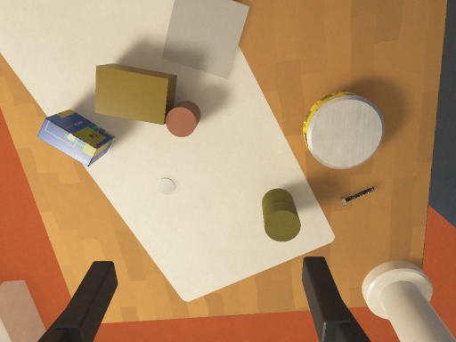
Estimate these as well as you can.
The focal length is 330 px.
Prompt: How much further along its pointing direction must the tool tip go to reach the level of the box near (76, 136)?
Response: The box near (76, 136): 23.7 centimeters.

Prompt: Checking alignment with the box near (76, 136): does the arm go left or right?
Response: Hmm, left.

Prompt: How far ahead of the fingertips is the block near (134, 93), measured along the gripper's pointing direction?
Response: 24.4 centimeters more.

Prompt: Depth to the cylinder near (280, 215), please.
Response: I'd say 37.1 centimeters.

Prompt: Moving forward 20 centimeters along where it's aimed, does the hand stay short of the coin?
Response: yes

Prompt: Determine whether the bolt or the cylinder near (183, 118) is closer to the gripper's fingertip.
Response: The closer one is the cylinder.

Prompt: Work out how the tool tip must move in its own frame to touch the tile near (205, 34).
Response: You'd move 1.9 centimeters to the left, 8.4 centimeters up and 28.7 centimeters forward.

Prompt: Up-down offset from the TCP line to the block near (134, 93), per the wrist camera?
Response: Target offset 2.8 centimeters up.

